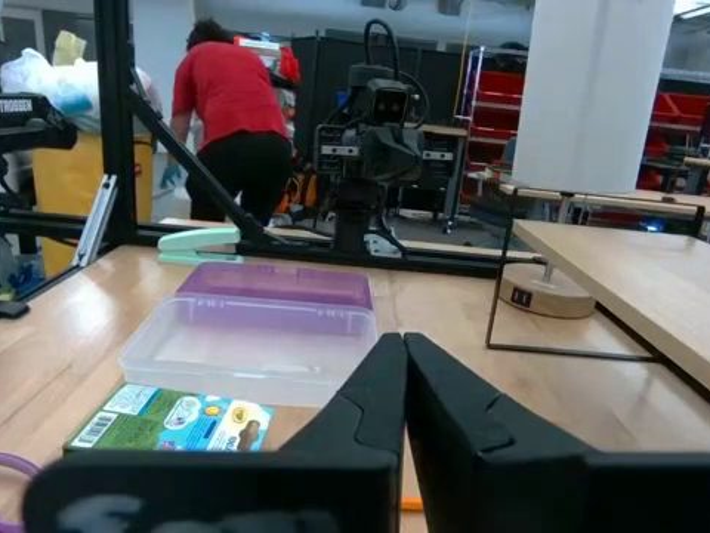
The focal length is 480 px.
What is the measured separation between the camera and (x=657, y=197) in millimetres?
2599

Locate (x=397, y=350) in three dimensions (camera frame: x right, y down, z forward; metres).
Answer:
(0.008, 0.017, 0.095)

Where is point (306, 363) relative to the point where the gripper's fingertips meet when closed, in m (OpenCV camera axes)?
(-0.056, 0.074, 0.350)

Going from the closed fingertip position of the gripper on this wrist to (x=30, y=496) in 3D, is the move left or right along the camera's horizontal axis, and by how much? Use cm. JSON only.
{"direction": "left", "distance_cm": 3.5}

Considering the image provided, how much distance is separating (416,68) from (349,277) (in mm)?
4294

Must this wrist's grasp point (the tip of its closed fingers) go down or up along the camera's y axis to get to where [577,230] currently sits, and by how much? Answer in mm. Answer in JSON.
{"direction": "up", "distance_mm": 56}

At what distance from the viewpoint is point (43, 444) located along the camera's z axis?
325 millimetres

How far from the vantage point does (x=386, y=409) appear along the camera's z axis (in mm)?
69

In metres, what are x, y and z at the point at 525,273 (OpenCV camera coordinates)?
(0.252, 0.010, 0.708)

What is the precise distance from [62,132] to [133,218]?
0.356 m

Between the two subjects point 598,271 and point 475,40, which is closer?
point 598,271

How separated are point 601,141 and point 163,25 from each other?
5340 millimetres

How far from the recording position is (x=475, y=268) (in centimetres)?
76.7

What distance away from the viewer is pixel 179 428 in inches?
12.32

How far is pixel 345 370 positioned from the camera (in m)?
0.454

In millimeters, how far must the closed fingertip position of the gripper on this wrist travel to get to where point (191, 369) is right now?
304

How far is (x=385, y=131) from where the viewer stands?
0.563m

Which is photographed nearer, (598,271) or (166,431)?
(166,431)

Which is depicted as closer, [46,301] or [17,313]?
[17,313]

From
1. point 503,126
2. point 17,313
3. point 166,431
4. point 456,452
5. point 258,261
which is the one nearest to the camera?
point 456,452

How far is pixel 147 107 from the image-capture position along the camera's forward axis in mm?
682

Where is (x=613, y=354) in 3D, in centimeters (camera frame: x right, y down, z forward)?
(29.7, 10.1, 54.9)

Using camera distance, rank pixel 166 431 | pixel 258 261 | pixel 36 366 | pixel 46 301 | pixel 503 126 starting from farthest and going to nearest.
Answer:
1. pixel 503 126
2. pixel 258 261
3. pixel 46 301
4. pixel 36 366
5. pixel 166 431

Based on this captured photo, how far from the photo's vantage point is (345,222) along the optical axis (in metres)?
0.751

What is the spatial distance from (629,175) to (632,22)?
0.170m

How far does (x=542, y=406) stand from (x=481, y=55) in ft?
14.614

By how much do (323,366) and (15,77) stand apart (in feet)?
5.693
